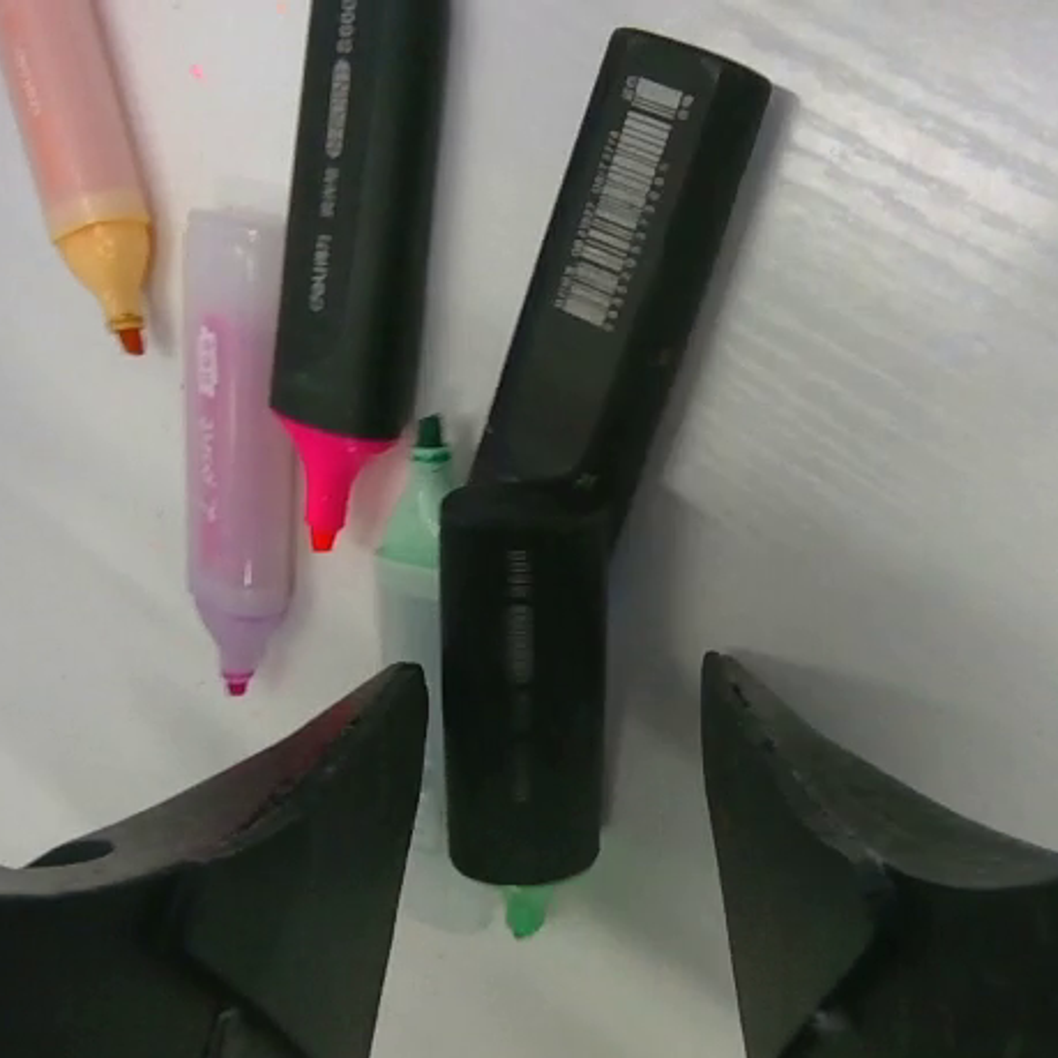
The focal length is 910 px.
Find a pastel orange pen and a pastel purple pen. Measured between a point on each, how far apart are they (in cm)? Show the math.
Pastel orange pen: pixel (72, 139), depth: about 17.6 cm
Pastel purple pen: pixel (233, 485), depth: about 17.8 cm
Difference across the image: about 7.5 cm
Depth difference = 17.8 - 17.6 = 0.2 cm
Distance = sqrt(difference across the image^2 + depth difference^2) = sqrt(7.5^2 + 0.2^2) = 7.5 cm
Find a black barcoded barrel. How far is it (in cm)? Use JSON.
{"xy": [625, 254], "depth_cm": 12.3}
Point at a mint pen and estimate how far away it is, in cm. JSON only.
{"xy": [406, 542], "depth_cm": 16.1}
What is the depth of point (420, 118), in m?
0.14
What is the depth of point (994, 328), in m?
0.11
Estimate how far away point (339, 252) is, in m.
0.15
